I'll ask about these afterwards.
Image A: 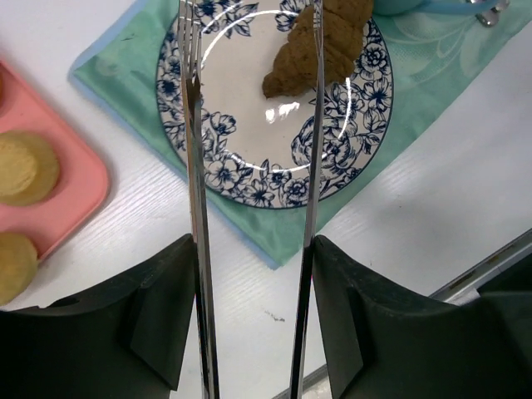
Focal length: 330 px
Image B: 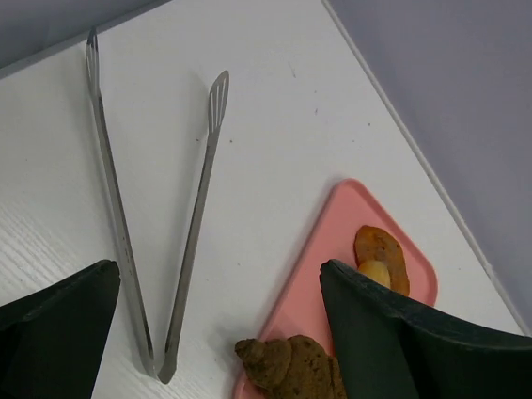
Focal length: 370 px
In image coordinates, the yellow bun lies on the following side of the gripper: right.
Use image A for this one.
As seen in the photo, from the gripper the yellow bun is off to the left.
